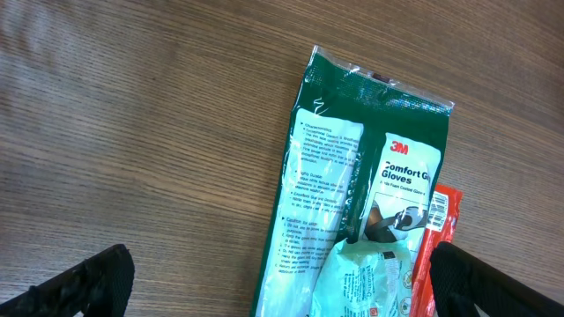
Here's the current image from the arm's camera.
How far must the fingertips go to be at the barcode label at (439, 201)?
Around 194 mm, I'd say.
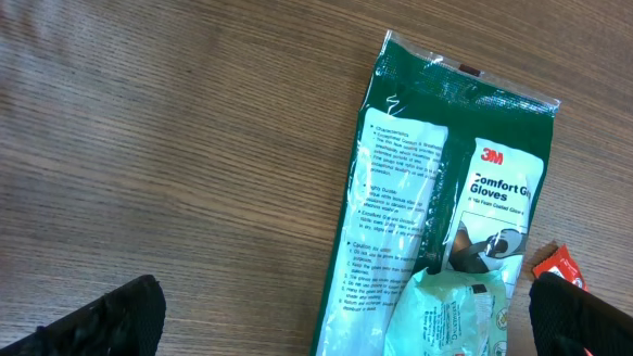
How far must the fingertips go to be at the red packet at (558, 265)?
Around 217 mm, I'd say.
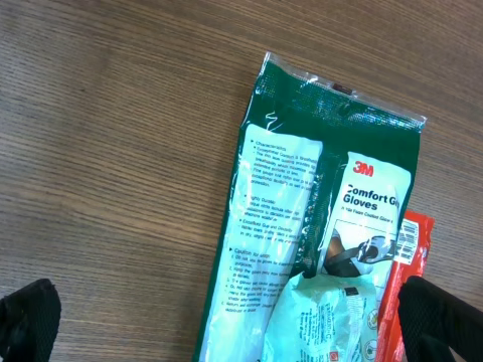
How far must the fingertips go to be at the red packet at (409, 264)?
Around 199 mm, I'd say.
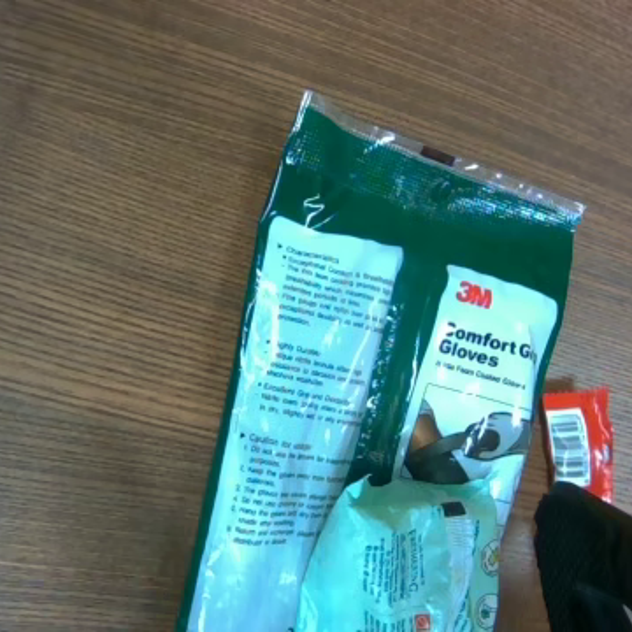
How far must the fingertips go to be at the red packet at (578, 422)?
Around 213 mm, I'd say.
